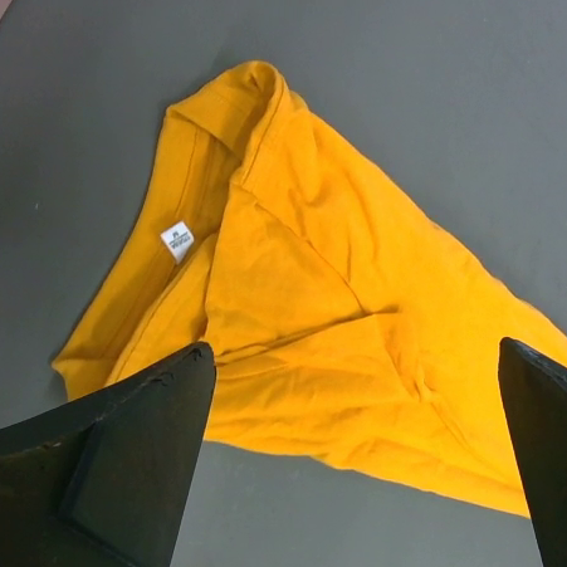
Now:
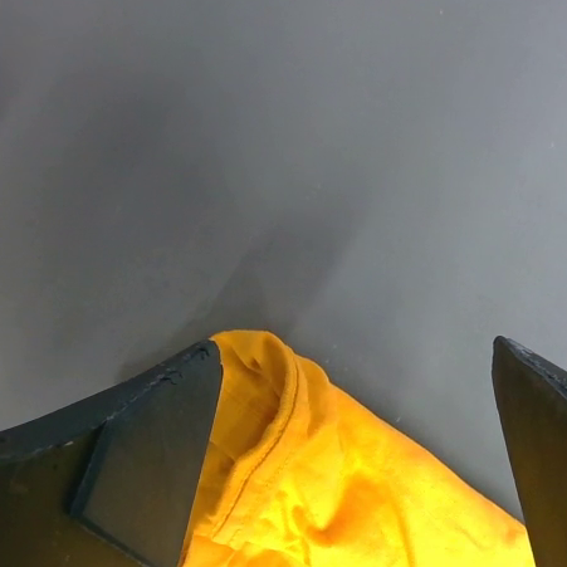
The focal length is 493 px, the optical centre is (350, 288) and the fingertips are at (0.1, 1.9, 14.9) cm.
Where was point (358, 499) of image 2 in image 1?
[332, 186]
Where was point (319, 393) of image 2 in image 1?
[302, 115]
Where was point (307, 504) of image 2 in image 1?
[298, 184]
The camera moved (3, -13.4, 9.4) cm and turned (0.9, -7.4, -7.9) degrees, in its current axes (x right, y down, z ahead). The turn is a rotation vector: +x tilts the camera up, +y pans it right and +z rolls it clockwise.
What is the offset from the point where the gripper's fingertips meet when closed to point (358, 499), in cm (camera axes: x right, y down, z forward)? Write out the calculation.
Same point in image 1: (332, 186)
Lens distortion: small
Corrected for the turn = (332, 186) rotated by (-0.9, 7.4, 7.9) degrees = (409, 196)
Disparity in y = 196 − 499 = -303 px
Pixels from centre = 196 − 288 = -92 px
Depth = (focal length × move down − pixels from centre × move ahead) ÷ disparity = (493 × (-13.4) − (-92) × 9.4) ÷ (-303) = (-6606.2 − (-864.8)) ÷ (-303) = -5741.4 ÷ (-303) = 18.9 cm
Right of the camera = (x − centre x) × depth ÷ focal length = (358 − 350) × 18.9 ÷ 493 = 0.3 cm
Down from the camera = (y − centre y) × depth ÷ focal length = (499 − 288) × 18.9 ÷ 493 = 8.1 cm
Offset = (right, down, depth) − fingertips = (0.3, 8.1, 18.9) − (0.1, 1.9, 14.9) = (0.2, 6.2, 4.0) cm
Between the fingers? no
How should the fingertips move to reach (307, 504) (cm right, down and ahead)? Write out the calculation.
Same point in image 1: (298, 184)
Lens distortion: small
Corrected for the turn = (298, 184) rotated by (-0.9, 7.4, 7.9) degrees = (376, 191)
Disparity in y = 191 − 504 = -313 px
Pixels from centre = 191 − 288 = -97 px
Depth = (focal length × move down − pixels from centre × move ahead) ÷ disparity = (493 × (-13.4) − (-97) × 9.4) ÷ (-313) = (-6606.2 − (-911.8)) ÷ (-313) = -5694.4 ÷ (-313) = 18.2 cm
Right of the camera = (x − centre x) × depth ÷ focal length = (307 − 350) × 18.2 ÷ 493 = -1.6 cm
Down from the camera = (y − centre y) × depth ÷ focal length = (504 − 288) × 18.2 ÷ 493 = 8.0 cm
Offset = (right, down, depth) − fingertips = (-1.6, 8.0, 18.2) − (0.1, 1.9, 14.9) = (-1.7, 6.1, 3.3) cm
Between the fingers? no
